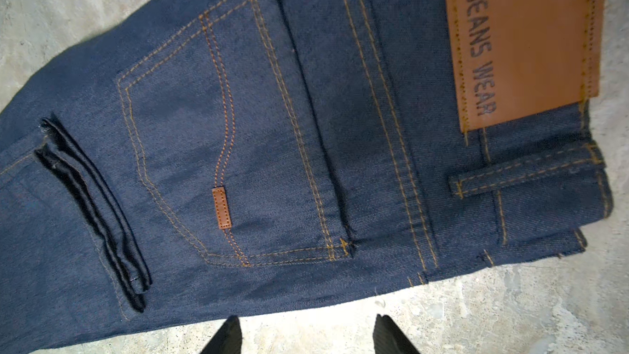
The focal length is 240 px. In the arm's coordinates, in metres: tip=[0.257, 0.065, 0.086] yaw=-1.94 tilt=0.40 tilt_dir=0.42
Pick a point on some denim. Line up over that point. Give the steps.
Denim: pixel (280, 93)
Where the gripper would land: (331, 258)
Offset right in the image ≈ -0.034 m
Offset up in the image ≈ 0.097 m
Image right, in the arm's axes = (cos(yaw), sin(yaw)) = (cos(-1.94), sin(-1.94)) = (-0.361, -0.933)
Image up, in the arm's axes = (-sin(yaw), cos(yaw)) = (0.933, -0.361)
Move = offset right × image right + offset up × image up = -0.034 × (-0.361, -0.933) + 0.097 × (0.933, -0.361) = (0.103, -0.003) m
Goal = tip + move = (0.257, 0.065) + (0.103, -0.003) = (0.360, 0.062) m
Length of the move = √(0.103² + (-0.003)²) = 0.103 m
Lined up before the move (within 0.02 m)? 0.103 ≥ 0.02, so no
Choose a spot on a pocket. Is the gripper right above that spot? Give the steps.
Pocket: pixel (220, 125)
Where the gripper would land: (331, 258)
Offset right in the image ≈ -0.079 m
Offset up in the image ≈ 0.080 m
Image right, in the arm's axes = (cos(yaw), sin(yaw)) = (cos(-1.94), sin(-1.94)) = (-0.361, -0.933)
Image up, in the arm's axes = (-sin(yaw), cos(yaw)) = (0.933, -0.361)
Move = offset right × image right + offset up × image up = -0.079 × (-0.361, -0.933) + 0.080 × (0.933, -0.361) = (0.103, 0.045) m
Goal = tip + move = (0.257, 0.065) + (0.103, 0.045) = (0.360, 0.110) m
Length of the move = √(0.103² + 0.045²) = 0.112 m
Lined up (within 0.02 m)? 0.112 ≥ 0.02, so no
